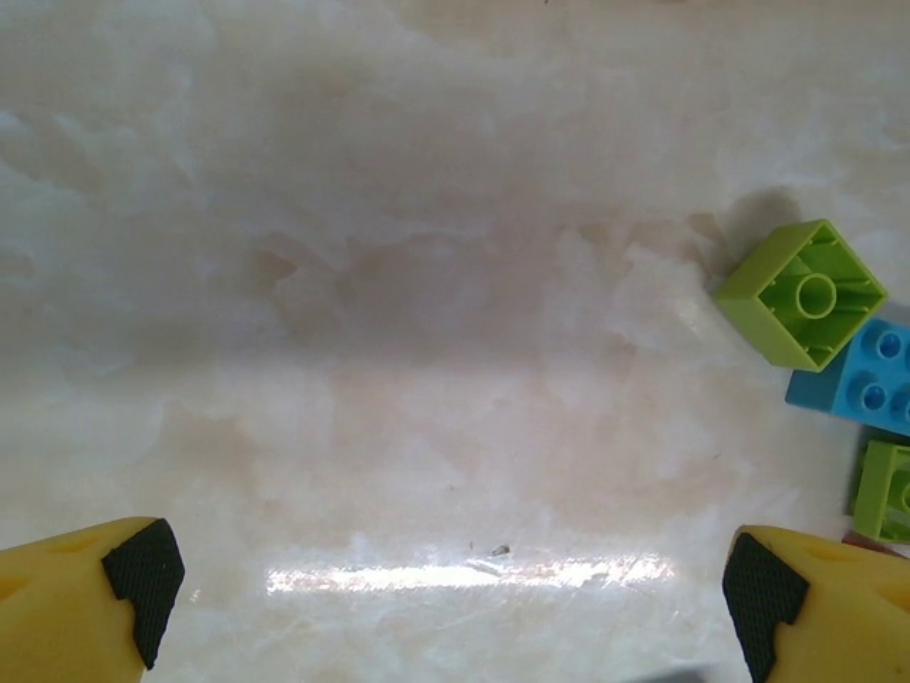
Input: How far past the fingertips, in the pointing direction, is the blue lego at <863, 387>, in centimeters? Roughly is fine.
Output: Around 7 centimeters.
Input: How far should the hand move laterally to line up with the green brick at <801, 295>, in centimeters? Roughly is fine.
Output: Right 11 centimeters.
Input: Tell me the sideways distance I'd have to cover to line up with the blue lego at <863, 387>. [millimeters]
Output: Right 121 millimeters.
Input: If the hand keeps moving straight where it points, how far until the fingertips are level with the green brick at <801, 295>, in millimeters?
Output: Around 89 millimeters.
